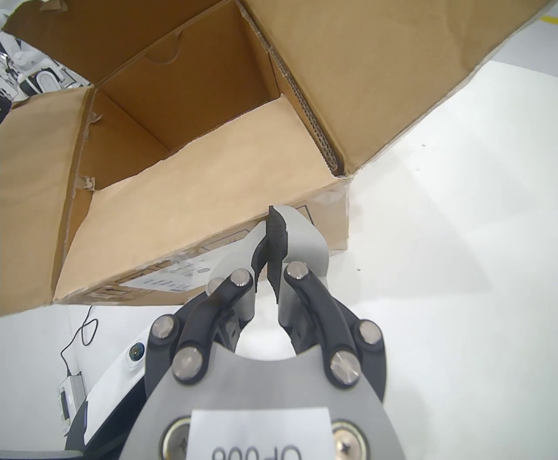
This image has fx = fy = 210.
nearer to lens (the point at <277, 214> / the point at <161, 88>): point at <277, 214>
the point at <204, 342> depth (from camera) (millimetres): 62
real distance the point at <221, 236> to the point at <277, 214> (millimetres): 45
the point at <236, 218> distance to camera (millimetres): 130
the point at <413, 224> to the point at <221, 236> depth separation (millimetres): 90
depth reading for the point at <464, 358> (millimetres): 162
